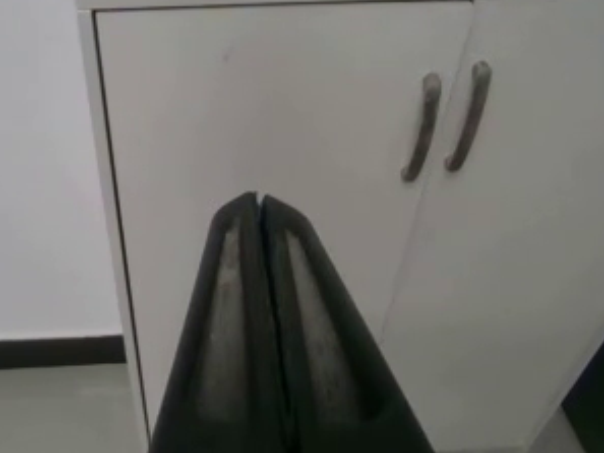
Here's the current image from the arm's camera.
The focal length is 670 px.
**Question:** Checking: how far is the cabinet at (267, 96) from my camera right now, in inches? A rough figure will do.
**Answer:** 17 inches

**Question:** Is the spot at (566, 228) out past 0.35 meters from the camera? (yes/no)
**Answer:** yes

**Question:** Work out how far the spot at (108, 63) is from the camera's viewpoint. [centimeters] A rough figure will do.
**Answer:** 38 centimeters

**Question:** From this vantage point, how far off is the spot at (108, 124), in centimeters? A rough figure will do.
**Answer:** 41 centimeters

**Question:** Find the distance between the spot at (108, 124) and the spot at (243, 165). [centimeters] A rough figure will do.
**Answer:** 10 centimeters

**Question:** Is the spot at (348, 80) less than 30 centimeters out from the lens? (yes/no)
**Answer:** no

